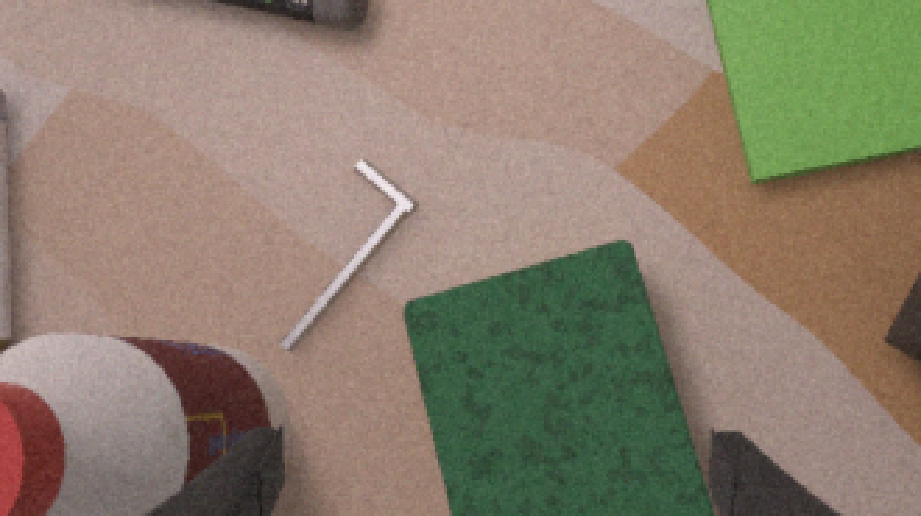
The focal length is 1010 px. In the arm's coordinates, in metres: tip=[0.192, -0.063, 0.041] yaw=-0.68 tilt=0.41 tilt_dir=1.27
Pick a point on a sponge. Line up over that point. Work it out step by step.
Sponge: at (559, 414)
Where the gripper would land: (543, 434)
Gap right in the image ≈ 0.004 m
Gap up in the image ≈ 0.005 m
Image right, in the arm's axes = (cos(yaw), sin(yaw)) = (cos(-0.68), sin(-0.68)) = (0.778, -0.629)
Image up, in the arm's axes = (-sin(yaw), cos(yaw)) = (0.629, 0.778)
Move = gap right × image right + gap up × image up = 0.004 × (0.778, -0.629) + 0.005 × (0.629, 0.778) = (0.006, 0.001) m
Goal = tip + move = (0.192, -0.063) + (0.006, 0.001) = (0.198, -0.062) m
Distance to move = √(0.006² + 0.001²) = 0.006 m
Lined up to begin with (within 0.02 m)? 0.006 < 0.02, so yes
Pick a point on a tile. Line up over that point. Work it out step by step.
Tile: at (841, 57)
Where the gripper would land: (543, 434)
Gap right in the image ≈ 0.076 m
Gap up in the image ≈ 0.095 m
Image right, in the arm's axes = (cos(yaw), sin(yaw)) = (cos(-0.68), sin(-0.68)) = (0.778, -0.629)
Image up, in the arm's axes = (-sin(yaw), cos(yaw)) = (0.629, 0.778)
Move = gap right × image right + gap up × image up = 0.076 × (0.778, -0.629) + 0.095 × (0.629, 0.778) = (0.119, 0.026) m
Goal = tip + move = (0.192, -0.063) + (0.119, 0.026) = (0.311, -0.037) m
Distance to move = √(0.119² + 0.026²) = 0.122 m
Lined up to begin with (within 0.02 m)? 0.122 ≥ 0.02, so no
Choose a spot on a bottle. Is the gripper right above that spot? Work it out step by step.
Bottle: at (62, 447)
Where the gripper would land: (543, 434)
Gap right in the image ≈ -0.082 m
Gap up in the image ≈ -0.001 m
Image right, in the arm's axes = (cos(yaw), sin(yaw)) = (cos(-0.68), sin(-0.68)) = (0.778, -0.629)
Image up, in the arm's axes = (-sin(yaw), cos(yaw)) = (0.629, 0.778)
Move = gap right × image right + gap up × image up = -0.082 × (0.778, -0.629) + (-0.001) × (0.629, 0.778) = (-0.064, 0.051) m
Goal = tip + move = (0.192, -0.063) + (-0.064, 0.051) = (0.128, -0.012) m
Distance to move = √((-0.064)² + 0.051²) = 0.082 m
Lined up (within 0.02 m)? 0.082 ≥ 0.02, so no
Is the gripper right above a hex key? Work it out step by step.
Hex key: at (361, 252)
Where the gripper would land: (543, 434)
Gap right in the image ≈ -0.053 m
Gap up in the image ≈ 0.046 m
Image right, in the arm's axes = (cos(yaw), sin(yaw)) = (cos(-0.68), sin(-0.68)) = (0.778, -0.629)
Image up, in the arm's axes = (-sin(yaw), cos(yaw)) = (0.629, 0.778)
Move = gap right × image right + gap up × image up = -0.053 × (0.778, -0.629) + 0.046 × (0.629, 0.778) = (-0.012, 0.069) m
Goal = tip + move = (0.192, -0.063) + (-0.012, 0.069) = (0.180, 0.006) m
Distance to move = √((-0.012)² + 0.069²) = 0.070 m
Lined up (within 0.02 m)? 0.070 ≥ 0.02, so no
